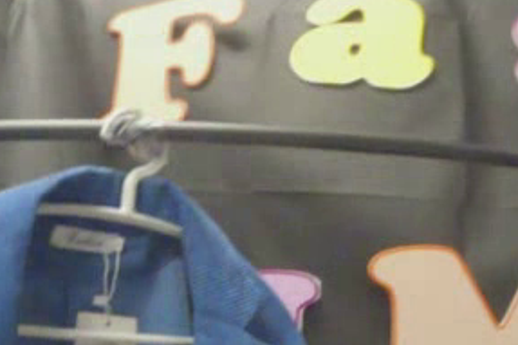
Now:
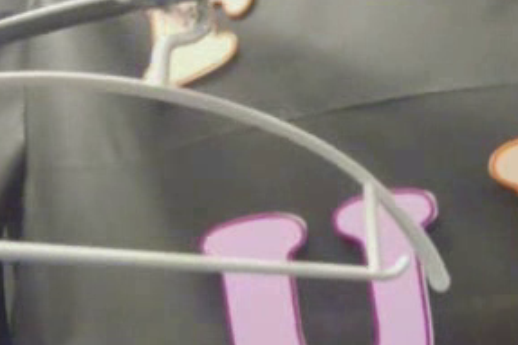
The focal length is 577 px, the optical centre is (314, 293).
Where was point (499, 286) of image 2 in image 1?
out of view
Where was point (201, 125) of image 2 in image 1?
hidden
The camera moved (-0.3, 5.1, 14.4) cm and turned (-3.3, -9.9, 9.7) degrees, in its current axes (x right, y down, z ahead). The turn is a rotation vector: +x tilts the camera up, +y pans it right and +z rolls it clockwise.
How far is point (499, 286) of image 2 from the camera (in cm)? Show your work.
Match in image 1: out of view, so can't triangulate
Depth by eye ≈ 62.6 cm
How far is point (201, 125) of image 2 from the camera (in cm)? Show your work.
Match in image 1: hidden, so can't triangulate
Depth by eye ≈ 77.6 cm
